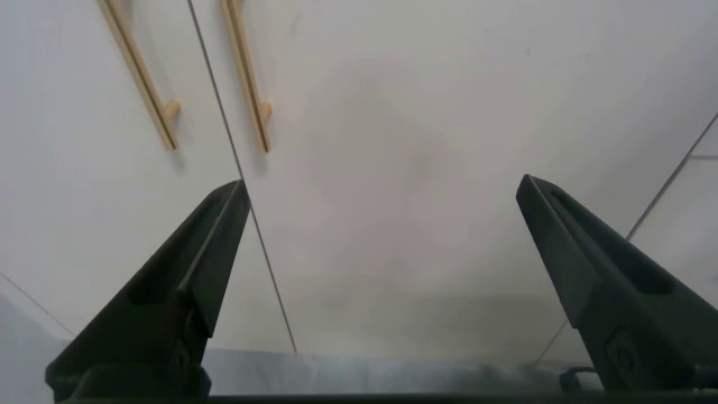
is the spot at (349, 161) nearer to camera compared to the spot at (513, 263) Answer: Yes
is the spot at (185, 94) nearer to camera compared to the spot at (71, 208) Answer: Yes
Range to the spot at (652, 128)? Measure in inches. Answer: 10.7 inches
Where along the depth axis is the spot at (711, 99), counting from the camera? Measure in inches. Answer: 10.0 inches
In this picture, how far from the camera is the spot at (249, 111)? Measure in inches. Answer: 10.6 inches
